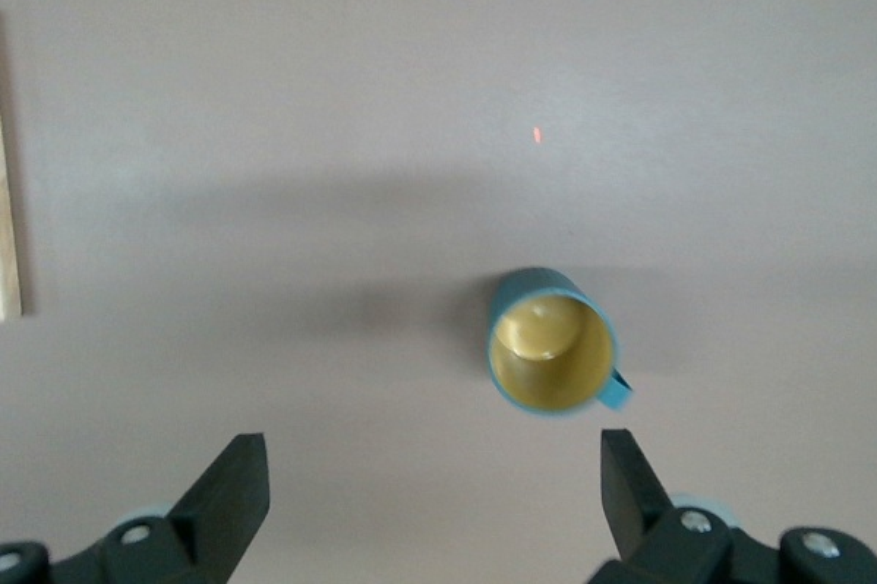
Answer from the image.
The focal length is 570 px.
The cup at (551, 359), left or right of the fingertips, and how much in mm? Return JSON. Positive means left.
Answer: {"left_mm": -74}
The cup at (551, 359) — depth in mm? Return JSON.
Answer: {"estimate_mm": 438}
